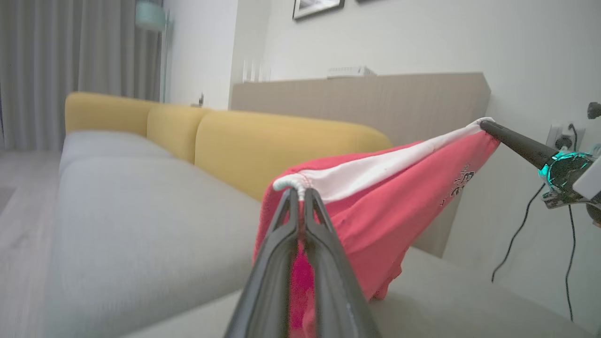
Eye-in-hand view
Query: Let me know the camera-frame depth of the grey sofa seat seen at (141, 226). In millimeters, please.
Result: 517 mm, roughly.
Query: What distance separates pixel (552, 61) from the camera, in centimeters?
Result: About 74.6 cm.
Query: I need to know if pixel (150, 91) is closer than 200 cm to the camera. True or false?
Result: false
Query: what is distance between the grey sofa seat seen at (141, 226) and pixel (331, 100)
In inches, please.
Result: Just about 35.3 in.
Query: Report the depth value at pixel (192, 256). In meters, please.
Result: Its depth is about 0.462 m.
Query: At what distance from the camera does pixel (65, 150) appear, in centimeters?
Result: Maybe 131.0 cm.
